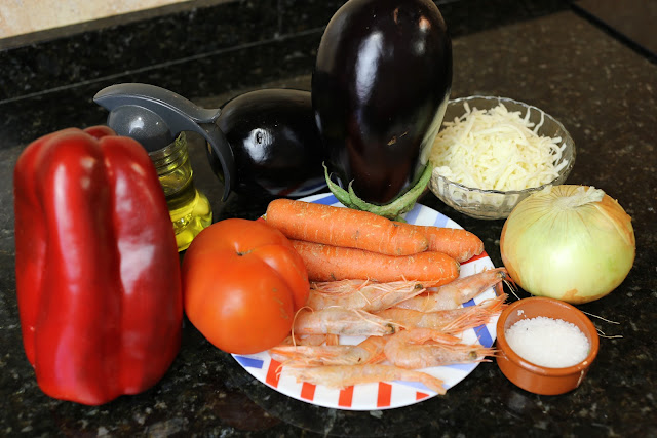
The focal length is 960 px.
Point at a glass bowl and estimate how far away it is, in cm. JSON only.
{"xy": [497, 197], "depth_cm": 64.1}
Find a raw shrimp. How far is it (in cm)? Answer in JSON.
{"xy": [363, 375], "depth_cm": 54.3}
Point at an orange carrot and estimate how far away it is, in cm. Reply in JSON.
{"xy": [344, 228], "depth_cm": 62.9}
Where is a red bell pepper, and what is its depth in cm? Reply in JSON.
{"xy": [95, 266], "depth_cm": 49.5}
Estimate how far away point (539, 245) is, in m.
0.58
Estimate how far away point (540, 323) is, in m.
0.56
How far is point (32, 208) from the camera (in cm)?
49.8
